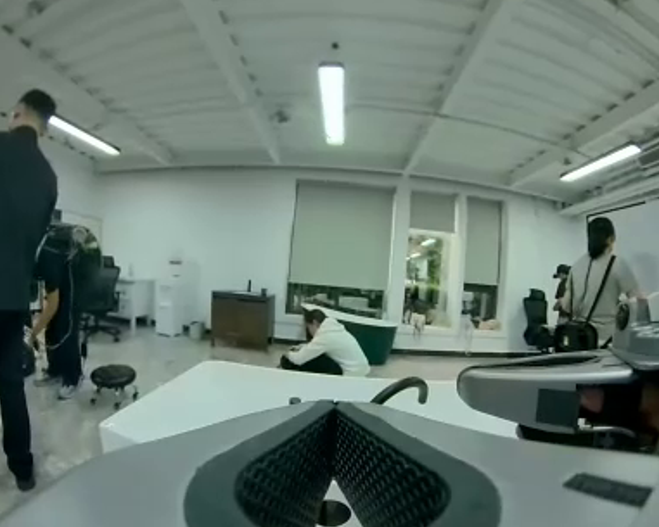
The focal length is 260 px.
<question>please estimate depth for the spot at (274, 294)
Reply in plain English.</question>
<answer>Judging by eye, the spot at (274, 294) is 3.64 m from the camera.</answer>
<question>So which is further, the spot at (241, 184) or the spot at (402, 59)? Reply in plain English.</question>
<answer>Of the spot at (241, 184) and the spot at (402, 59), the one with the larger depth is the spot at (241, 184).</answer>
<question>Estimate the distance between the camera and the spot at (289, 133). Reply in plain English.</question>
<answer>The estimated depth of the spot at (289, 133) from the camera is 3.22 m.</answer>
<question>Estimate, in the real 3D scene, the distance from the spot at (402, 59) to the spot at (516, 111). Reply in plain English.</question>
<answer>The distance from the spot at (402, 59) to the spot at (516, 111) is 1.36 m.</answer>
